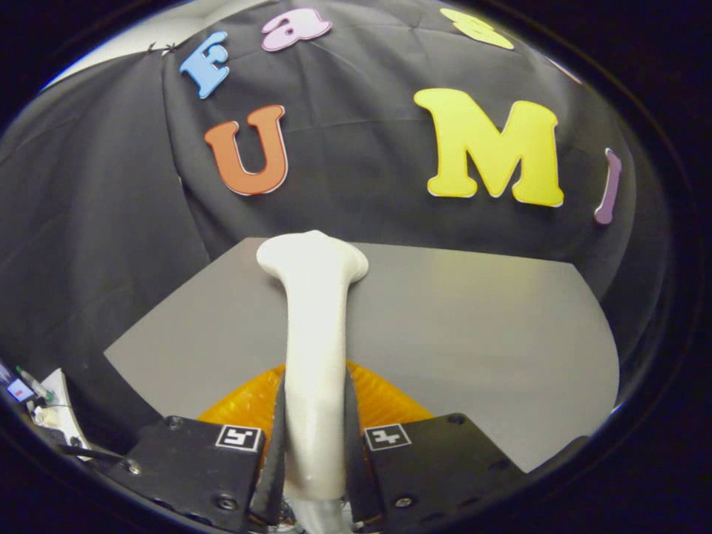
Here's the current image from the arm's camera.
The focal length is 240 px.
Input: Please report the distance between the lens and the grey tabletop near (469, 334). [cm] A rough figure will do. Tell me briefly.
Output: Approximately 17 cm.
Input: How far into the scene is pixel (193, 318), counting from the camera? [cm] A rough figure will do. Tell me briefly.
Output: Roughly 19 cm.
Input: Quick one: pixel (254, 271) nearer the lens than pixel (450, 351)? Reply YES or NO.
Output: NO
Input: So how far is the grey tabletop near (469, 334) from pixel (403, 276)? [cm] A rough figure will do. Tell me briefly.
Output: 10 cm or so.
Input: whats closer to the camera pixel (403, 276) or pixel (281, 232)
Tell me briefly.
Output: I'd say pixel (403, 276).
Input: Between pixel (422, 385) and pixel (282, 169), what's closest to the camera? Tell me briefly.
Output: That's pixel (422, 385).
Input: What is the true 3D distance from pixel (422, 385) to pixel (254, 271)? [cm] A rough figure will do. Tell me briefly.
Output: 22 cm
